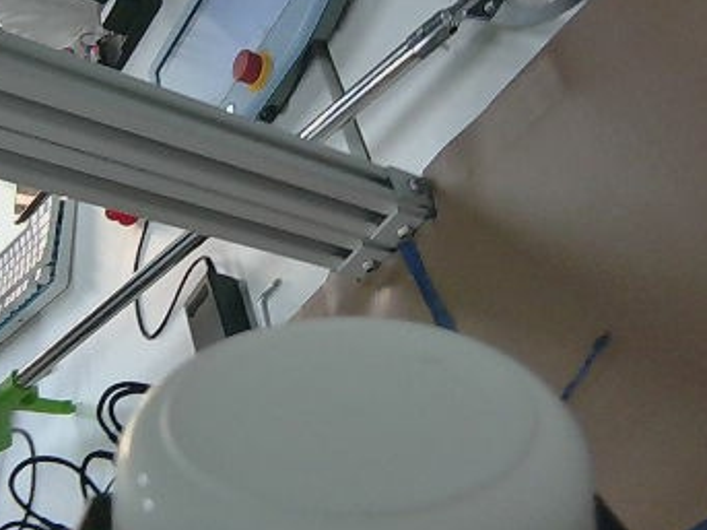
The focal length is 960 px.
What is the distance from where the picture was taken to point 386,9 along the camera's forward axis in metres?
0.742

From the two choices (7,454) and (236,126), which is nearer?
(236,126)

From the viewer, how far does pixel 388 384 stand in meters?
0.126

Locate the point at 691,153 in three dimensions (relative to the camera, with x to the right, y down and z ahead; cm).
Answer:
(14.3, -4.8, 41.9)

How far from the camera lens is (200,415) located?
0.393 feet

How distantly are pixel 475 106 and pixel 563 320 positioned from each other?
22.9 centimetres

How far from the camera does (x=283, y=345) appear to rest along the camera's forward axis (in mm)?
134

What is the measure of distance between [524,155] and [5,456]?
0.873 metres

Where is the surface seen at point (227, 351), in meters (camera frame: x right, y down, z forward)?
(-0.017, 0.012, 0.132)

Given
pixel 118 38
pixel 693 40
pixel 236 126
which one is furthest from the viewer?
pixel 118 38

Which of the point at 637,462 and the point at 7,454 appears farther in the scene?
the point at 7,454

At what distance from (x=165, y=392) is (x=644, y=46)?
38.0 centimetres

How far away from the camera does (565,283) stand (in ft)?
1.499

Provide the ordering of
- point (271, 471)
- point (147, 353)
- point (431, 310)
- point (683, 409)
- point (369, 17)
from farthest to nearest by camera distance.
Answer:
point (147, 353), point (369, 17), point (431, 310), point (683, 409), point (271, 471)

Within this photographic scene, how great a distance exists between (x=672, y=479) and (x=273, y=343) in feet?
1.003

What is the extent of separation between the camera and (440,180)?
20.97 inches

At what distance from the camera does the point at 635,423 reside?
0.416 meters

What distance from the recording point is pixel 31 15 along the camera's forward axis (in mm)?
1429

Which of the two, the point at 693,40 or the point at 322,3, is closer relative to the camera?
the point at 693,40

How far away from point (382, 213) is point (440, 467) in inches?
16.19

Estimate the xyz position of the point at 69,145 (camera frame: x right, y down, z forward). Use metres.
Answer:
(-0.128, -0.053, 0.420)

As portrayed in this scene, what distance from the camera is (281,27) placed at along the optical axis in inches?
31.46

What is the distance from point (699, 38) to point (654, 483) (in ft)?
0.625
